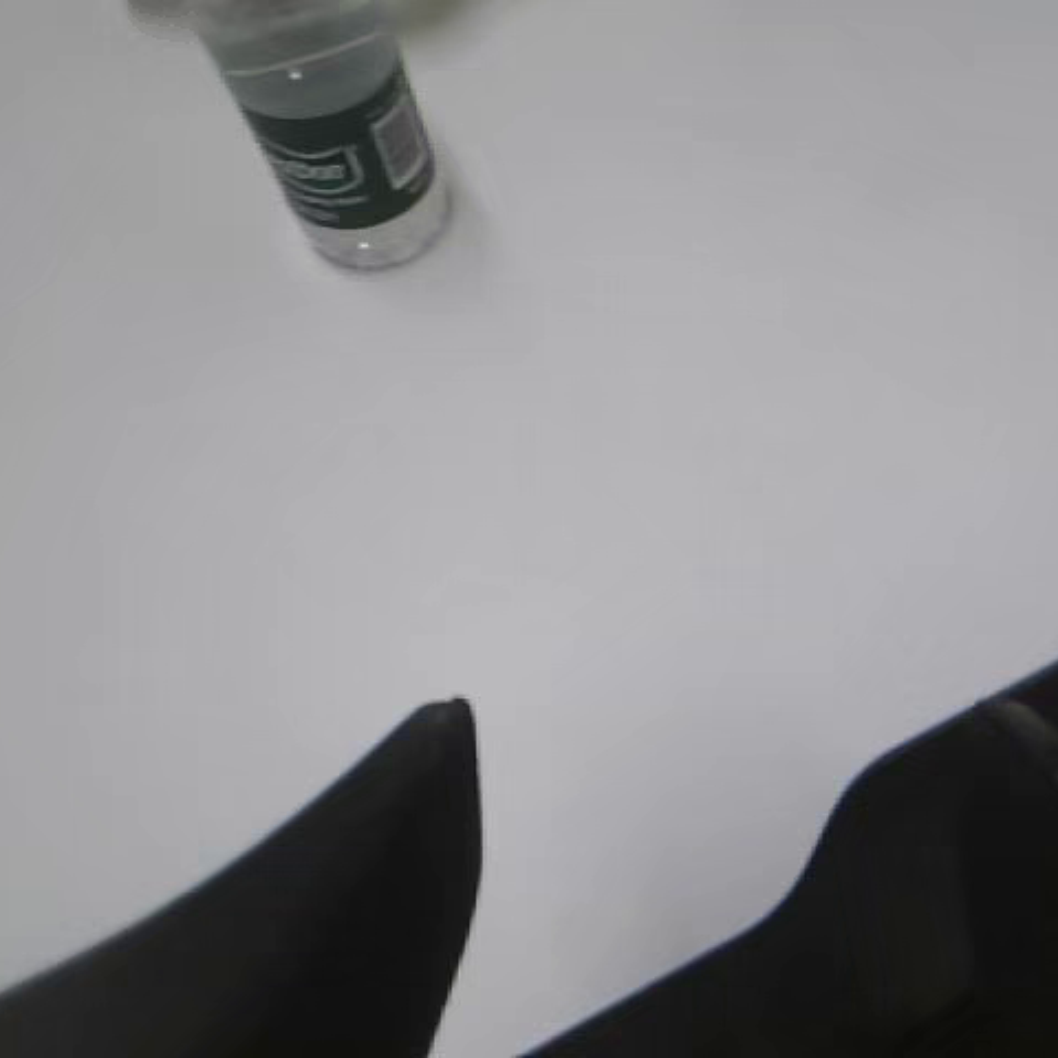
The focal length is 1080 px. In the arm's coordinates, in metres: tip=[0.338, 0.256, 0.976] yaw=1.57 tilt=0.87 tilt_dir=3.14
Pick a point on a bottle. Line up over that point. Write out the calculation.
Bottle: at (311, 67)
Spot straight below the gripper: (698, 979)
Offset right in the image ≈ -0.124 m
Offset up in the image ≈ 0.254 m
Image right, in the arm's axes = (cos(yaw), sin(yaw)) = (cos(1.57), sin(1.57)) = (0.001, 1.000)
Image up, in the arm's axes = (-sin(yaw), cos(yaw)) = (-1.000, 0.001)
Move = offset right × image right + offset up × image up = -0.124 × (0.001, 1.000) + 0.254 × (-1.000, 0.001) = (-0.254, -0.124) m
Target = tip + move = (0.338, 0.256) + (-0.254, -0.124) = (0.084, 0.132) m
Length of the move = √((-0.254)² + (-0.124)²) = 0.283 m
Already lined up (within 0.02 m)? 0.283 ≥ 0.02, so no
